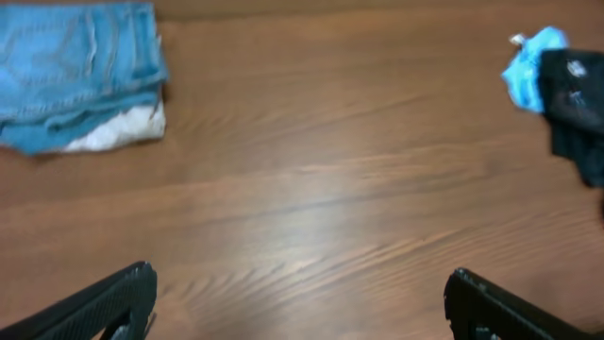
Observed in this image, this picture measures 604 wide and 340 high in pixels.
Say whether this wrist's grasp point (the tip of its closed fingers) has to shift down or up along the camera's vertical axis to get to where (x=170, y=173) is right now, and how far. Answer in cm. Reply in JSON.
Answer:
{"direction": "up", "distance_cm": 3.0}

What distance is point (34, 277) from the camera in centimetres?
45.4

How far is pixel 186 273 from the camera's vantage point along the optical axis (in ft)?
1.57

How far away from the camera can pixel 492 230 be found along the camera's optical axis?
0.55 m

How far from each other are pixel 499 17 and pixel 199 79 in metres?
0.74

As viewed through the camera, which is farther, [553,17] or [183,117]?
[553,17]

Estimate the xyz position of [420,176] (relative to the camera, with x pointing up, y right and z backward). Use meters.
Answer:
(-0.010, 0.222, -0.579)

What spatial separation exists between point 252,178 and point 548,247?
1.811 feet

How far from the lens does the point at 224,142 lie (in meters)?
0.56

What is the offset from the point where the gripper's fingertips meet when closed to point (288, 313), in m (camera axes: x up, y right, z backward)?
(-0.186, -0.022, -0.377)

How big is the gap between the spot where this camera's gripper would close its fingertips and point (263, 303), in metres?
0.42

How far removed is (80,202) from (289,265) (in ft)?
1.17

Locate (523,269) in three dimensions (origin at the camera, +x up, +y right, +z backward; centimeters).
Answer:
(-17.3, 38.7, -53.4)

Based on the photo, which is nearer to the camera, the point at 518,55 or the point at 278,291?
the point at 278,291

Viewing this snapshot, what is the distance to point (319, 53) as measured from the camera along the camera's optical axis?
25.91 inches

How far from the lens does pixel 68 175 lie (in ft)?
1.68

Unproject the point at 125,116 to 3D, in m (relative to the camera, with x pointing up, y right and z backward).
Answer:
(0.091, -0.295, -0.508)

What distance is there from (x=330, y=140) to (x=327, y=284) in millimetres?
260

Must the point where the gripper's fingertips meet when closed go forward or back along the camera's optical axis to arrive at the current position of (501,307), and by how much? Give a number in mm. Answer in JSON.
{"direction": "back", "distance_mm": 26}

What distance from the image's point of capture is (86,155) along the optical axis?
52.7 centimetres

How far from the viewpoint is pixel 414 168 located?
584 millimetres

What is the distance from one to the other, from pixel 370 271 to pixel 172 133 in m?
0.42

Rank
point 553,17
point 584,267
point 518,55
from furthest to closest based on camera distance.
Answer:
point 553,17
point 518,55
point 584,267

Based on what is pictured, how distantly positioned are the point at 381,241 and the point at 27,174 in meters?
0.61

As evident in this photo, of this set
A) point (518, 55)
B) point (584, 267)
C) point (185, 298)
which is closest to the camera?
point (185, 298)

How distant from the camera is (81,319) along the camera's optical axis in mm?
65

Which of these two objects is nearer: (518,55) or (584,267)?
(584,267)
